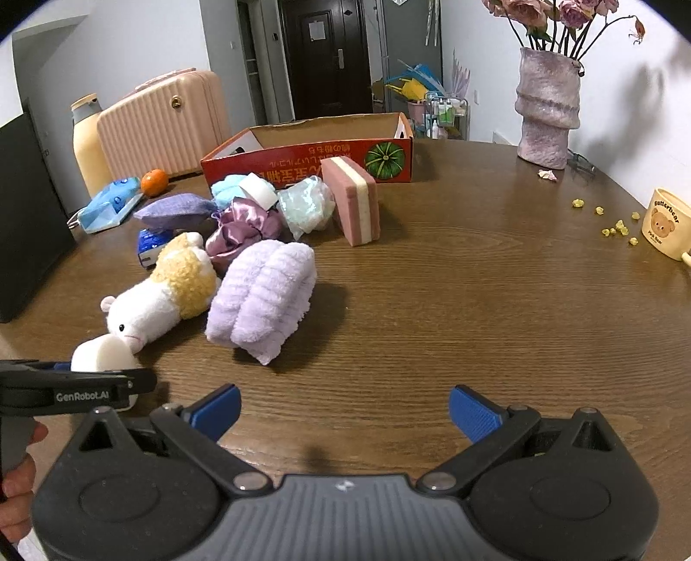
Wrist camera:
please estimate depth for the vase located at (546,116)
approximately 42.1cm
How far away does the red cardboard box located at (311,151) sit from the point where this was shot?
approximately 42.2cm
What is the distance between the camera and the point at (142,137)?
approximately 53.3cm
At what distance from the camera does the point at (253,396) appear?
approximately 21.6cm
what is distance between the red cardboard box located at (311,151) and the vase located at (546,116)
approximately 43.6cm
